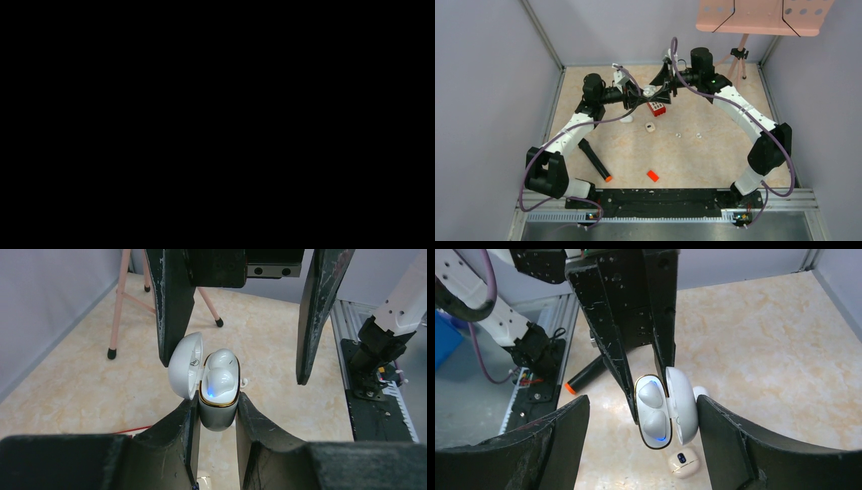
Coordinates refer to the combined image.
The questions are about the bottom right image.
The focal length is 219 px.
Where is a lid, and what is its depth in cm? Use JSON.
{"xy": [682, 404], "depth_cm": 13.5}
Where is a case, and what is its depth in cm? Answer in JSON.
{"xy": [651, 417], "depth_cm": 14.3}
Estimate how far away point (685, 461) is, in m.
0.388
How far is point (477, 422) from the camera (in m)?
0.529
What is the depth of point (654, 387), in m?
0.151
